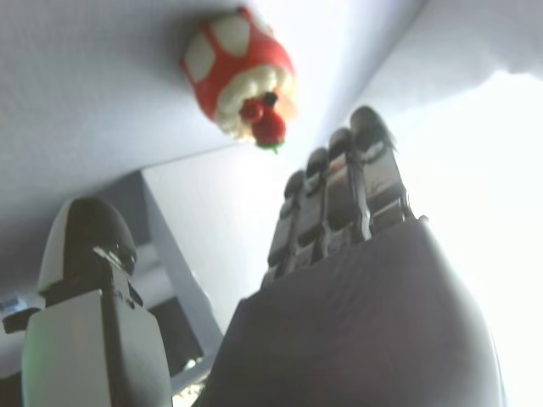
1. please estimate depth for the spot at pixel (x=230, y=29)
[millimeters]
The spot at pixel (x=230, y=29) sits about 157 millimeters away.
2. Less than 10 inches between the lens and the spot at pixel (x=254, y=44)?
Yes.
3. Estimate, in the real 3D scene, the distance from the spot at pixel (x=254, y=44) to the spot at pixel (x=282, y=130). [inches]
Estimated: 1.9 inches.
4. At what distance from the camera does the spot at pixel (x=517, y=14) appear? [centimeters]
Somewhere near 19.6 centimeters.
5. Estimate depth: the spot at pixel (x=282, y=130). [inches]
The spot at pixel (x=282, y=130) sits about 7.1 inches away.
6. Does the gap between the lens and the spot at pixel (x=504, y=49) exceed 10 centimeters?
Yes.
